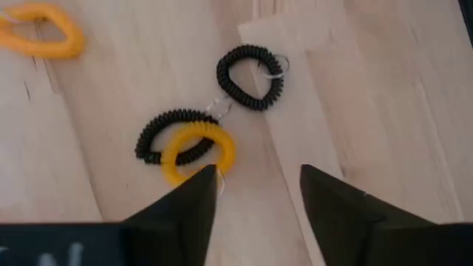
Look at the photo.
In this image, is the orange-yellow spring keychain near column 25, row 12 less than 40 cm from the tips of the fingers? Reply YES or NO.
YES
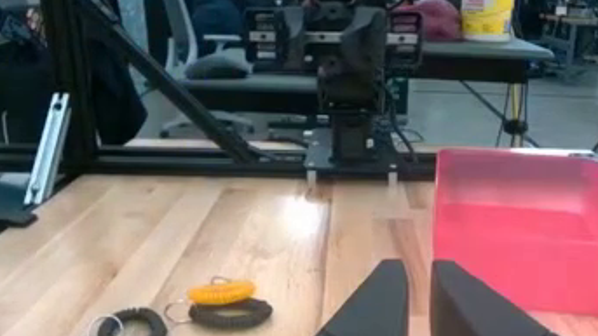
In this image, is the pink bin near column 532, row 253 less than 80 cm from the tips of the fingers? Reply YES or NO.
YES
